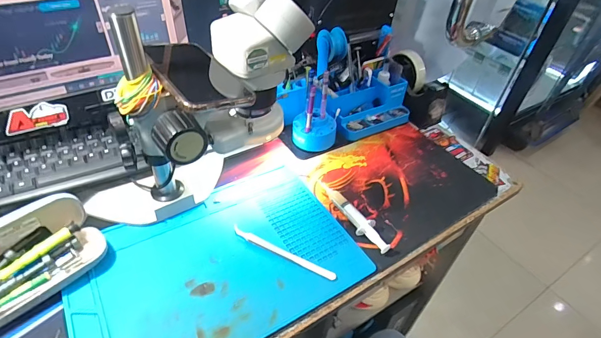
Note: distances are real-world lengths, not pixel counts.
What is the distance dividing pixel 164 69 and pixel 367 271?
1.322 feet

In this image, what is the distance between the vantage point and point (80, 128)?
531 millimetres

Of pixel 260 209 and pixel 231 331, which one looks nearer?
pixel 231 331

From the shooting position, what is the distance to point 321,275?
1.468 ft

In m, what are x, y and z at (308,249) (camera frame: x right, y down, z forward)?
(0.010, 0.107, 0.476)

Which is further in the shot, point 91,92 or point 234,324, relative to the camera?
point 91,92

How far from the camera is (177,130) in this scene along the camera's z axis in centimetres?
37.4

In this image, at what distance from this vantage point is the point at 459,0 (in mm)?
583

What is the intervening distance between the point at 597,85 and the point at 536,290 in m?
1.119

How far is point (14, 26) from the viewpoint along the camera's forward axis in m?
0.402

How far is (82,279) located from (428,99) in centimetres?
60.1

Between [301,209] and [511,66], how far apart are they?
1750 millimetres

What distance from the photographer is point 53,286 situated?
1.323 feet

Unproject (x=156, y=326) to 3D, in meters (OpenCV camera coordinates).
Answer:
(-0.157, 0.171, 0.390)

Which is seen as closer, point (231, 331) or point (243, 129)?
point (231, 331)

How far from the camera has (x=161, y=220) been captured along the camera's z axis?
19.29 inches

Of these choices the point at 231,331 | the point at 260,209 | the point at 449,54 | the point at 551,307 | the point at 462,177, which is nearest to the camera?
the point at 231,331

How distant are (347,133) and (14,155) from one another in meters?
0.495

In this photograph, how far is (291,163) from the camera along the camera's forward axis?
59.7 cm

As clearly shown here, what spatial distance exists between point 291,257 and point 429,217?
219mm

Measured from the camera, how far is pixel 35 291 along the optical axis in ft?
1.291

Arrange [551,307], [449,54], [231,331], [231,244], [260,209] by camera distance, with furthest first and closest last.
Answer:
[551,307]
[449,54]
[260,209]
[231,244]
[231,331]

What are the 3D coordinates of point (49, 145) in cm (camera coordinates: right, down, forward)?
(-35.1, -3.2, 49.9)
